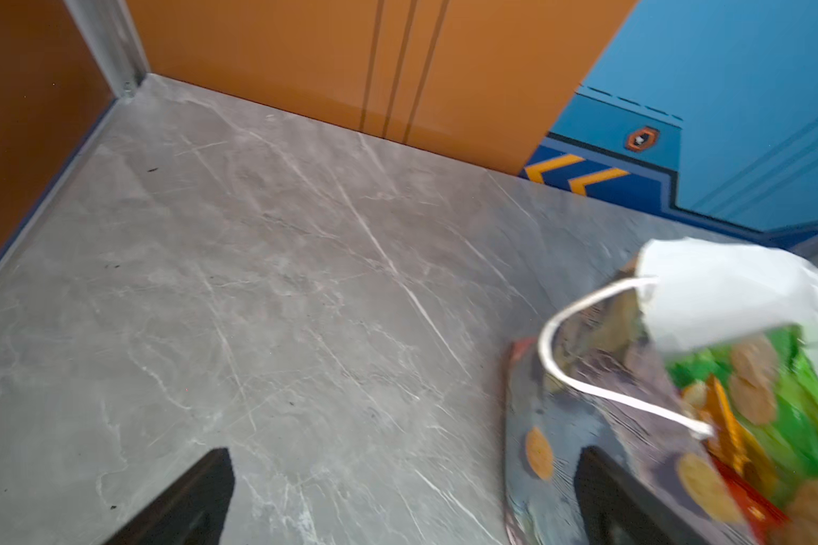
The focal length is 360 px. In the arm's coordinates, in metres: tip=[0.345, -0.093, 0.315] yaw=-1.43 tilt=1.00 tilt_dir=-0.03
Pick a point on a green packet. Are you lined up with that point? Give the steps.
Green packet: pixel (795, 431)
Where the gripper would land if lowered straight down: (326, 480)
Offset right in the image ≈ 0.320 m
Offset up in the image ≈ 0.024 m
Image right, in the arm's axes = (cos(yaw), sin(yaw)) = (cos(-1.43), sin(-1.43)) = (0.140, -0.990)
Image up, in the arm's axes = (-sin(yaw), cos(yaw)) = (0.990, 0.140)
Move = offset right × image right + offset up × image up = 0.320 × (0.140, -0.990) + 0.024 × (0.990, 0.140) = (0.069, -0.313) m
Target = tip + move = (0.345, -0.093) + (0.069, -0.313) = (0.414, -0.406) m
Distance to move = √(0.069² + (-0.313)²) = 0.321 m
Lined up (within 0.02 m)? 0.321 ≥ 0.02, so no
